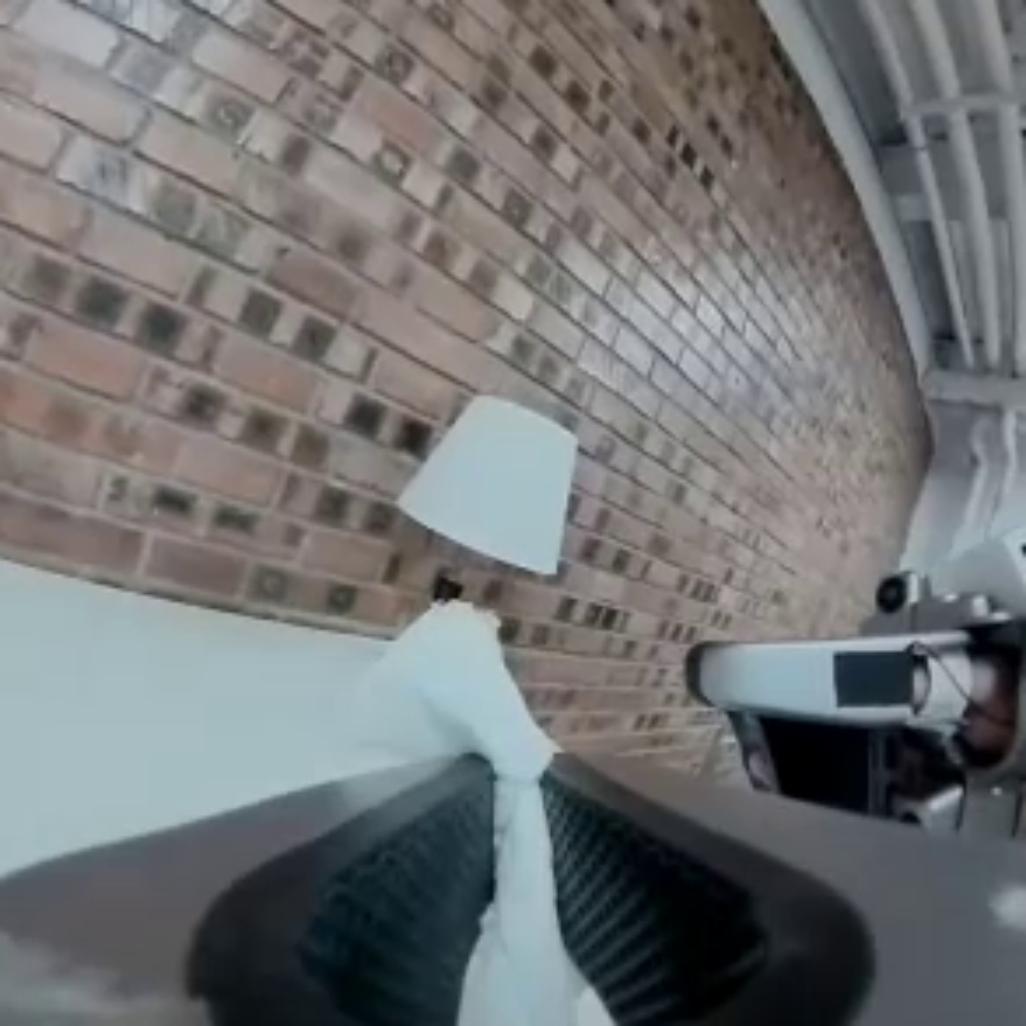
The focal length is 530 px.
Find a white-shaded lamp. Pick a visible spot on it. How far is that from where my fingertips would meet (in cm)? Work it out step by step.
Where the fingertips would meet: pixel (540, 732), depth ~ 11.0 cm
White-shaded lamp: pixel (495, 481), depth ~ 59.2 cm
Forward = object depth - fingertip depth = 59.2 - 11.0 = 48.2 cm
Right of the fingertips ~ -1.7 cm
Down from the fingertips ~ -6.0 cm
Total distance = sqrt(forward**2 + right**2 + down**2) = sqrt(48.2**2 + (-1.7)**2 + (-6.0)**2) = 48.6 cm
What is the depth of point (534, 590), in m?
0.909
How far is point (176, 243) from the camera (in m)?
0.488
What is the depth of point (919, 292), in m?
2.087
